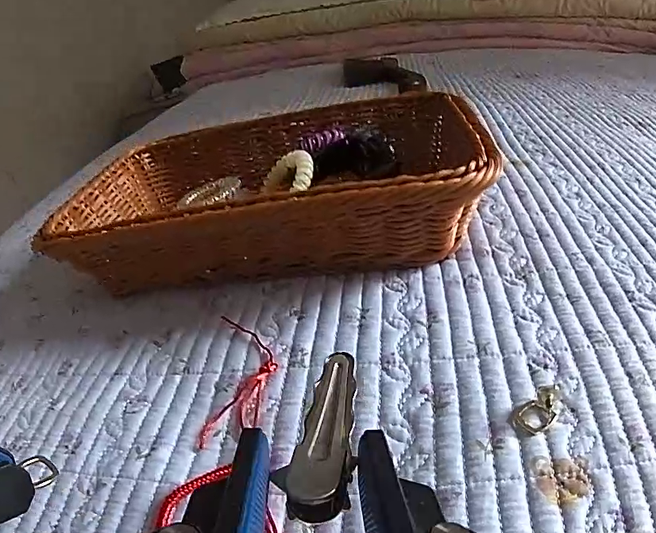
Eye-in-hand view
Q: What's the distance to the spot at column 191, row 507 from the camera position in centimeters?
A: 8.6 cm
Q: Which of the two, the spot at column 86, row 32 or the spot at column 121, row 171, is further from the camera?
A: The spot at column 86, row 32
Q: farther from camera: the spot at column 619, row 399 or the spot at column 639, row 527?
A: The spot at column 619, row 399
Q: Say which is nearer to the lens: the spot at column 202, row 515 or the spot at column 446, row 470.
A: The spot at column 202, row 515
